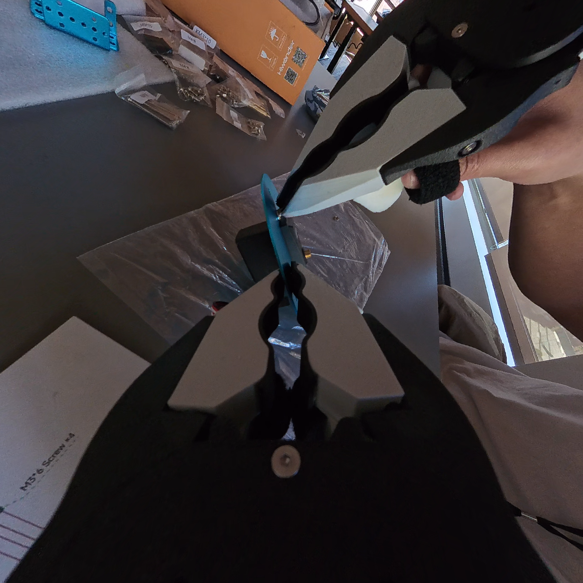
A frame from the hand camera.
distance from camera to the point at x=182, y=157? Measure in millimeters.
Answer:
223
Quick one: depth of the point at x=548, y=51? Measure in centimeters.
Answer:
9.1
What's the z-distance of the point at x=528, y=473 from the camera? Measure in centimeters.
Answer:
33.8
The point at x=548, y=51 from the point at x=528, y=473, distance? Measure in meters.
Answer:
0.481
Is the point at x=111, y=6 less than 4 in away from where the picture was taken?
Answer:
No
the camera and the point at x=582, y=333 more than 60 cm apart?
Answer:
No
